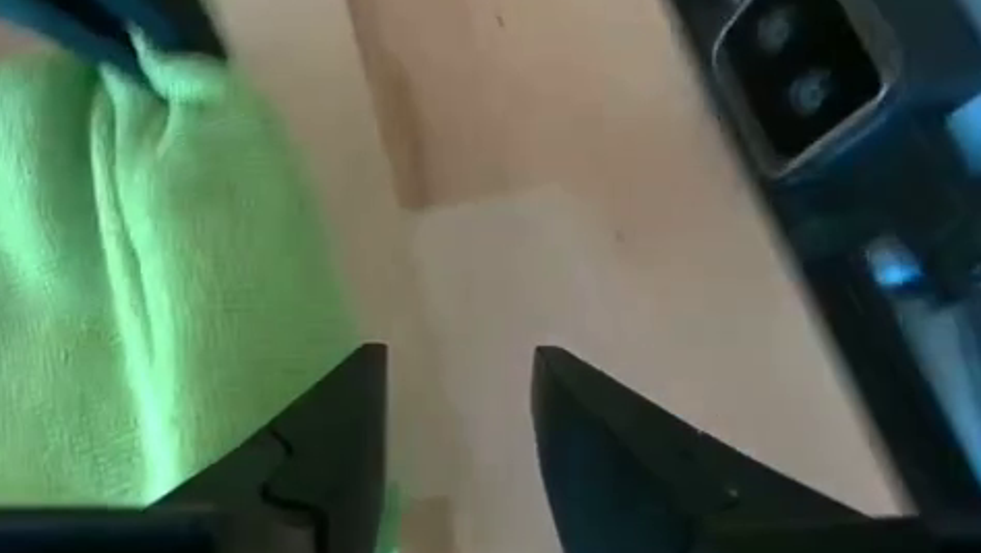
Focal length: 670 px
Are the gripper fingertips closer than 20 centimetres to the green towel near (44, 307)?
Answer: yes
